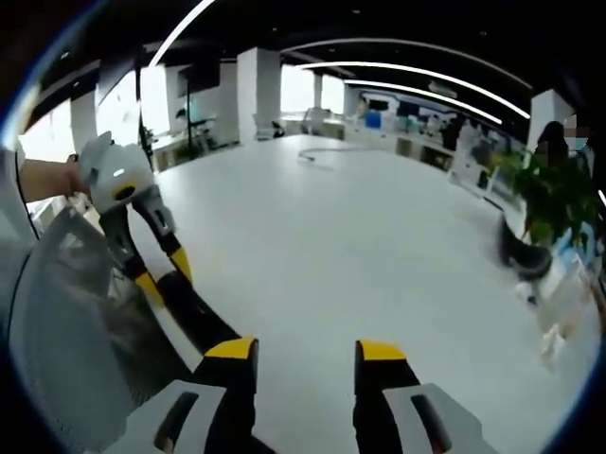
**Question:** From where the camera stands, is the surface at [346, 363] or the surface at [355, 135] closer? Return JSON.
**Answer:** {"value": "surface at [346, 363]"}

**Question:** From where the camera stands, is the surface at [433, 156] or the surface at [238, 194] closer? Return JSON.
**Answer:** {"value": "surface at [238, 194]"}

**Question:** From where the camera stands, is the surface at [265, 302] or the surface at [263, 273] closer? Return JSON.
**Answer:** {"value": "surface at [265, 302]"}

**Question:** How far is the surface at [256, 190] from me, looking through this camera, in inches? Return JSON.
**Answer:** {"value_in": 18.1}

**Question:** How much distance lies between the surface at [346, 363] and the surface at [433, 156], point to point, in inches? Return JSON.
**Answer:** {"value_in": 126.0}

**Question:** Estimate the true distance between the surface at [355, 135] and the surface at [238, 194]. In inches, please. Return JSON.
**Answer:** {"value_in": 100.4}

